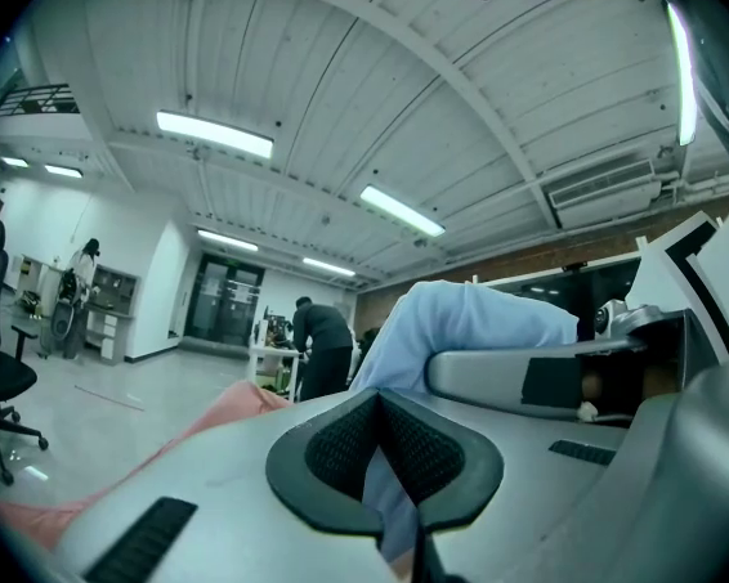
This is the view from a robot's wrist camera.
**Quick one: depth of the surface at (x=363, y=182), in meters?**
about 2.30 m

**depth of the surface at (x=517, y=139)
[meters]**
about 1.28 m

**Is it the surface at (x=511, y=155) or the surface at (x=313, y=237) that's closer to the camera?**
the surface at (x=511, y=155)

